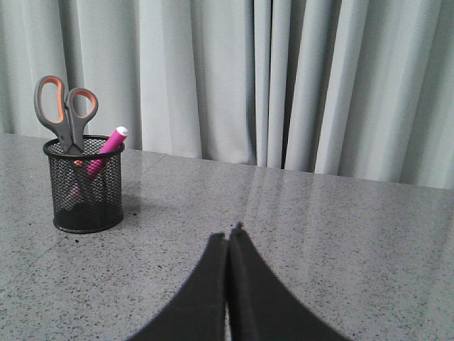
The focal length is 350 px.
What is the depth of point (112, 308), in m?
0.30
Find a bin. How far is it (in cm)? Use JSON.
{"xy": [84, 188], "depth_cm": 39.4}
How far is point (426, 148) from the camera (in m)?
0.66
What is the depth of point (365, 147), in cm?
68.1
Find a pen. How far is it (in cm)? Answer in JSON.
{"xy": [108, 148], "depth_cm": 42.1}
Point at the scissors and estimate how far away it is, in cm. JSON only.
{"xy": [65, 110], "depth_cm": 44.0}
